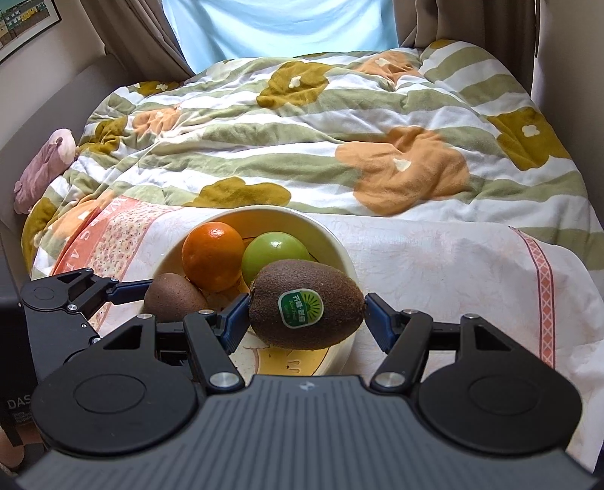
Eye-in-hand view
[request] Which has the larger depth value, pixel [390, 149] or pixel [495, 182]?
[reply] pixel [390, 149]
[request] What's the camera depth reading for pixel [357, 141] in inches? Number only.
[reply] 24.4
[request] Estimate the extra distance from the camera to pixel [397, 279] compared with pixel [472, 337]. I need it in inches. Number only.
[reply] 6.2
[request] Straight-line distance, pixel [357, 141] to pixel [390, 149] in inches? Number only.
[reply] 3.2
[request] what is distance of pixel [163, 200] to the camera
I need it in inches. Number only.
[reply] 27.6
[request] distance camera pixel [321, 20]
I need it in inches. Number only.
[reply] 41.7
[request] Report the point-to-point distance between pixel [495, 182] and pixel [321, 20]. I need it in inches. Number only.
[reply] 44.3
